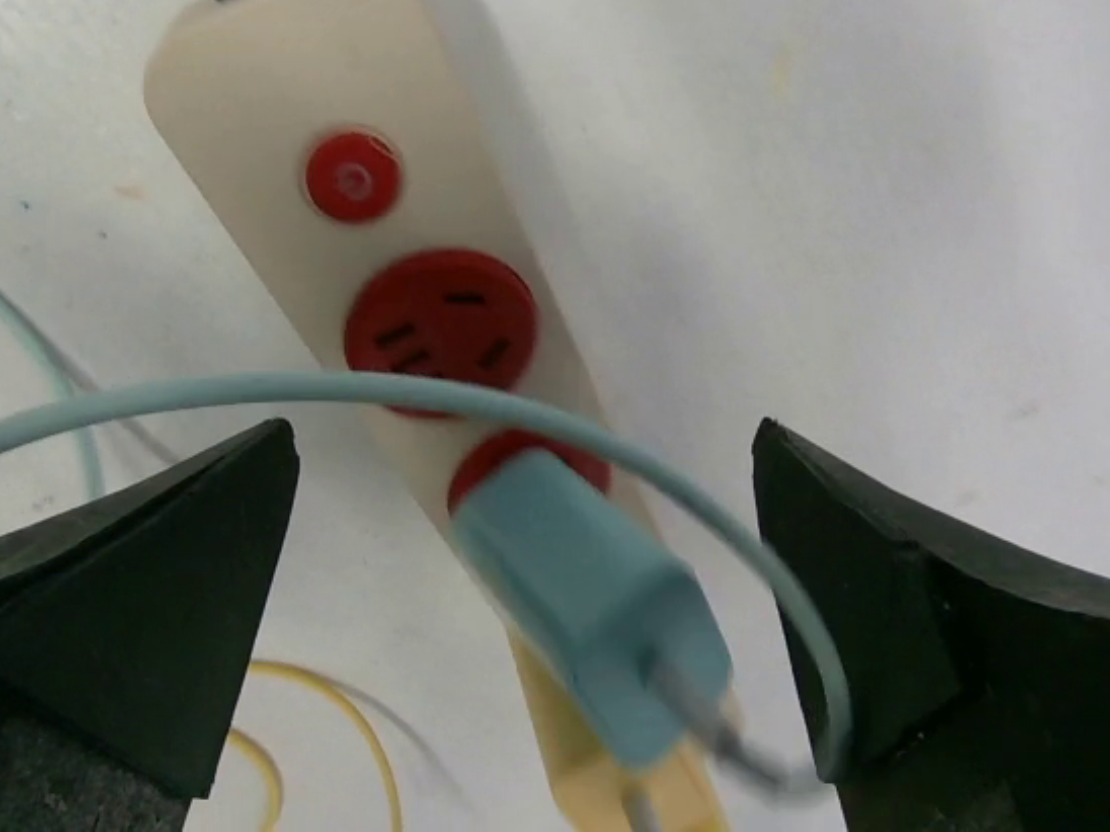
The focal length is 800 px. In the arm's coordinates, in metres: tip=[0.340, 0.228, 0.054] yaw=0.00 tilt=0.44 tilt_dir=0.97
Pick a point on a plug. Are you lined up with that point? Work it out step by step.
Plug: at (588, 588)
Going straight down, the gripper lands at: (507, 407)
Error right in the picture ~ 0.004 m
Error up in the picture ~ -0.006 m
Picture right, in the arm's axes = (cos(yaw), sin(yaw)) = (cos(0.00), sin(0.00)) = (1.000, 0.000)
Picture up, in the arm's axes = (-sin(yaw), cos(yaw)) = (0.000, 1.000)
Move = error right * picture right + error up * picture up = 0.004 * (1.000, 0.000) + (-0.006) * (0.000, 1.000) = (0.004, -0.006) m
Goal = tip + move = (0.340, 0.228) + (0.004, -0.006) = (0.344, 0.222) m
Length of the move = sqrt(0.004**2 + (-0.006)**2) = 0.007 m
Lined up (within 0.02 m)? 0.007 < 0.02, so yes
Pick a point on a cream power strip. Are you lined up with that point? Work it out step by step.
Cream power strip: at (310, 102)
Going straight down, the gripper lands at: (507, 407)
Error right in the picture ~ -0.029 m
Error up in the picture ~ 0.061 m
Picture right, in the arm's axes = (cos(yaw), sin(yaw)) = (cos(0.00), sin(0.00)) = (1.000, 0.000)
Picture up, in the arm's axes = (-sin(yaw), cos(yaw)) = (0.000, 1.000)
Move = error right * picture right + error up * picture up = -0.029 * (1.000, 0.000) + 0.061 * (0.000, 1.000) = (-0.029, 0.061) m
Goal = tip + move = (0.340, 0.228) + (-0.029, 0.061) = (0.311, 0.289) m
Length of the move = sqrt((-0.029)**2 + 0.061**2) = 0.068 m
Lined up (within 0.02 m)? 0.068 >= 0.02, so no
